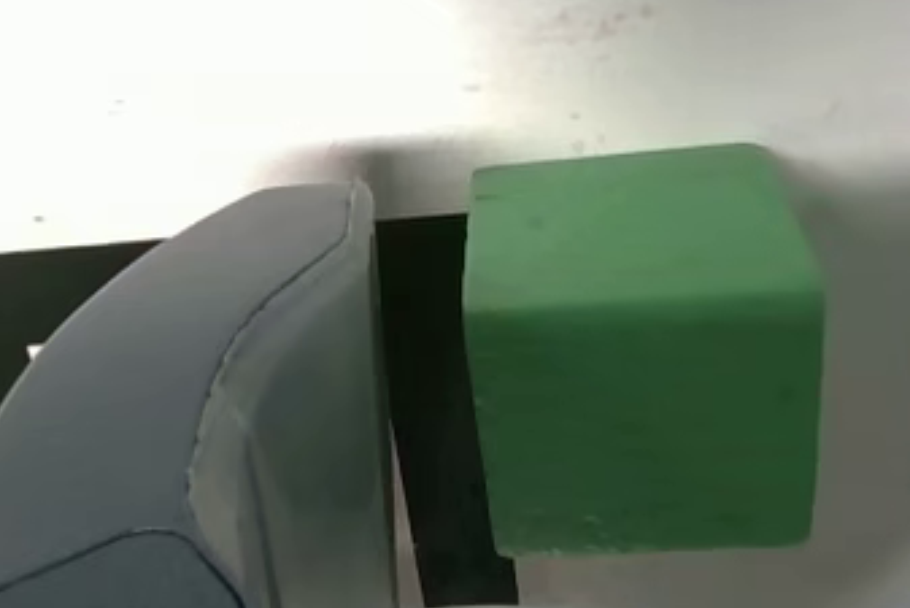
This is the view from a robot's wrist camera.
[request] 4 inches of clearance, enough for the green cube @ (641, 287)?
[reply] Yep.
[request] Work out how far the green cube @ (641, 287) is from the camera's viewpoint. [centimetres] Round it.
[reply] Around 12 centimetres.
